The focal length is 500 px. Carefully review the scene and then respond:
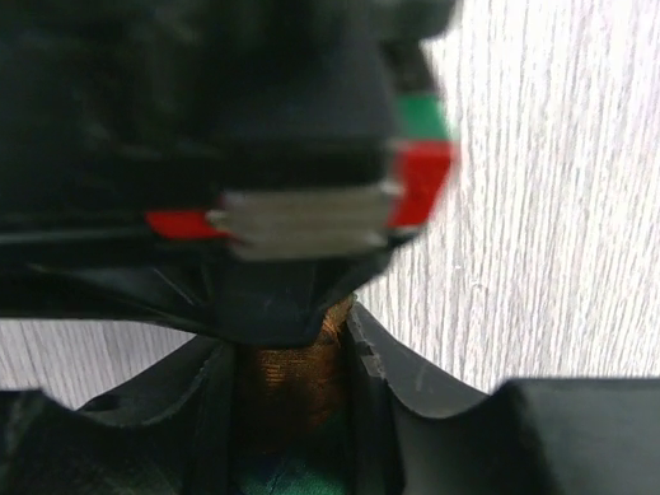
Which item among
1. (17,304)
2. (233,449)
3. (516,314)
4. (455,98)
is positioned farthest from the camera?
(516,314)

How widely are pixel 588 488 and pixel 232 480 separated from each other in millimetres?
89

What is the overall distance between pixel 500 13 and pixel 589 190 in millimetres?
62

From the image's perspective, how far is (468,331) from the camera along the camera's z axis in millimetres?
170

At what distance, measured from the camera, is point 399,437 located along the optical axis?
6.3 centimetres

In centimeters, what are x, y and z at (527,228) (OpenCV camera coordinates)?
(6.2, -0.6, 15.9)

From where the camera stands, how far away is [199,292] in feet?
0.27

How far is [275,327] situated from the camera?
0.10 metres

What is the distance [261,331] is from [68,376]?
9.1 cm

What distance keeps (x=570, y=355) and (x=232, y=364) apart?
0.13 m

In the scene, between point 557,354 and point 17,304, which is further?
point 557,354

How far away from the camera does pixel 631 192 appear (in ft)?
0.53

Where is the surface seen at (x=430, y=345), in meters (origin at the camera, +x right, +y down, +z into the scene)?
(0.033, 0.033, 0.169)

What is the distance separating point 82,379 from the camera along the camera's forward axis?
0.499ft

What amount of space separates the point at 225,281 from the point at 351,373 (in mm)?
41

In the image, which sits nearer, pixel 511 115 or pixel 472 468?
pixel 472 468

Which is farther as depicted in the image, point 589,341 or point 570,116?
point 589,341

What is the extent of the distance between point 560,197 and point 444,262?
0.04 m

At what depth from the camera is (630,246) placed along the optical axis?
168 millimetres

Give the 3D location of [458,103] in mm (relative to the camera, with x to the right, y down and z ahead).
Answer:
(36, -40, 141)

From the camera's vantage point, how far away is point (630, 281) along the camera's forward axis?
0.568 ft

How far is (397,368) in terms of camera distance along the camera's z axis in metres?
0.09

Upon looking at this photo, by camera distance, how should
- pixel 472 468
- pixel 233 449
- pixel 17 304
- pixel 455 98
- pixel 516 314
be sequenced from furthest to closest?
pixel 516 314 → pixel 455 98 → pixel 233 449 → pixel 17 304 → pixel 472 468
